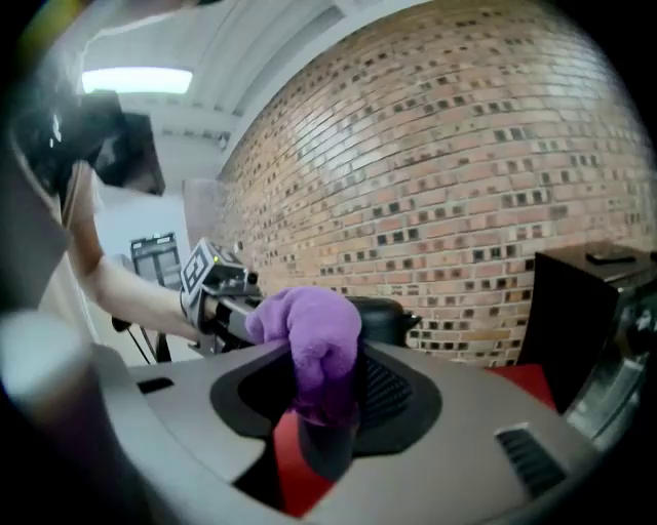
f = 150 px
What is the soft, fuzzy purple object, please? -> A purple cloth
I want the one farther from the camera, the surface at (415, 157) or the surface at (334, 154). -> surface at (334, 154)
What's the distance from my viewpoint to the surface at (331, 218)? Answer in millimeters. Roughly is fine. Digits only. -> 822
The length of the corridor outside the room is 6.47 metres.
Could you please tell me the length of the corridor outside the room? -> The corridor outside the room is 6.47 metres long.
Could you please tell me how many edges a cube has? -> Twelve edges
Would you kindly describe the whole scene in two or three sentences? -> The photo is a fisheye view of an indoor room with a brick wall and a bright ceiling light. A soft purple cloth is at the gripper in the centre, and a person's arm on the left holds a device with a black-and-white marker on it. A dark piece of furniture or equipment stands on the right.
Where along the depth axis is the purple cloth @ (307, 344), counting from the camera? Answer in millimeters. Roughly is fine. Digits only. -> 86
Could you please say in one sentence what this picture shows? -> A wide-angle view shows a gripper at a grey work surface with a soft purple item, while a person's arm reaches in from the left in front of a brick wall.
